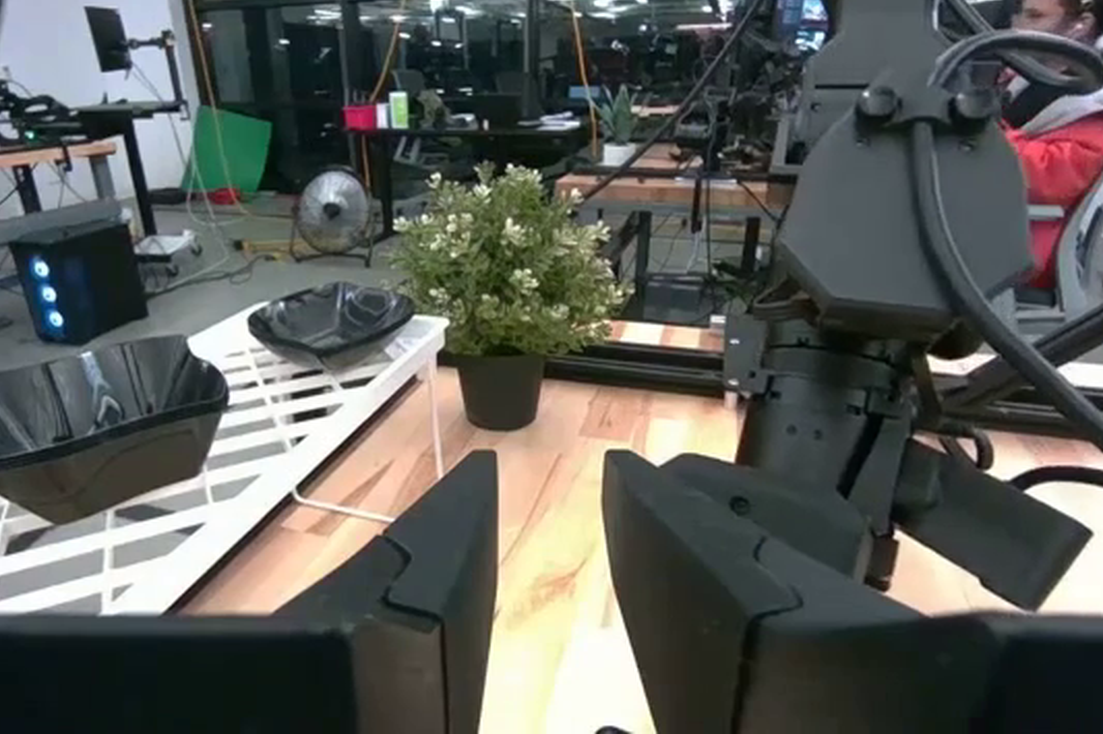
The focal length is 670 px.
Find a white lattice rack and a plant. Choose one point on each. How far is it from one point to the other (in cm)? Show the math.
White lattice rack: pixel (108, 565), depth ≈ 22.1 cm
Plant: pixel (503, 267), depth ≈ 50.7 cm
Gap across the image ≈ 19.7 cm
Depth gap = 50.7 − 22.1 = 28.6 cm
Total distance = √(gap across the image² + depth gap²) = √(19.7² + 28.6²) = 34.7 cm
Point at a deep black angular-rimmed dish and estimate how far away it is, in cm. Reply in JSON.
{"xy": [118, 402], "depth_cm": 28.8}
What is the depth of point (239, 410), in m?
0.323
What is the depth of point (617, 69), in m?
3.917
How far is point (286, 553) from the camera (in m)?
0.452
